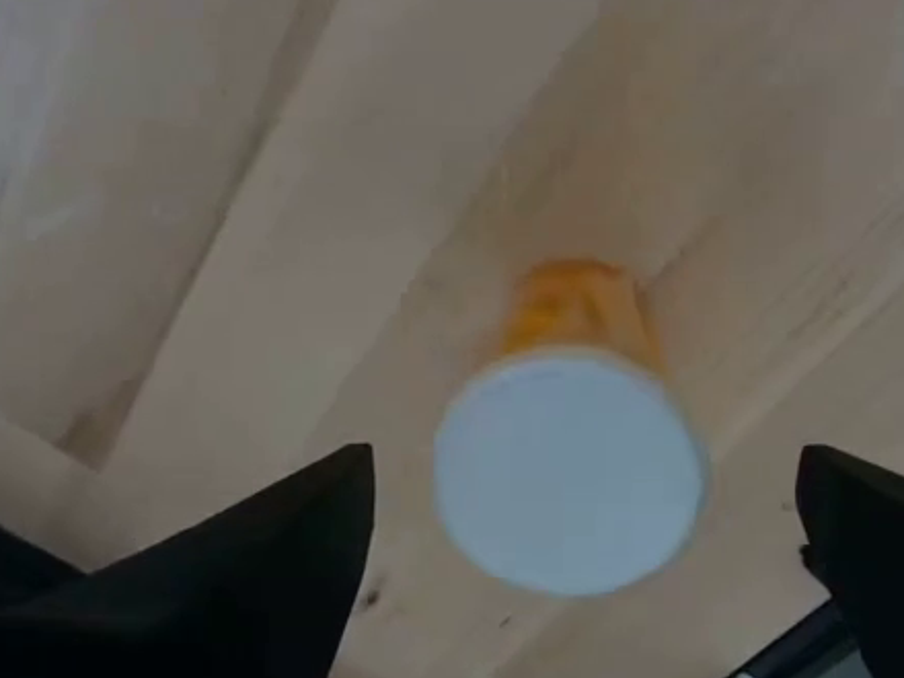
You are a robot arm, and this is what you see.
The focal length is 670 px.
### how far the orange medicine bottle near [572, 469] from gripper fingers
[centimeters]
0.7 cm.

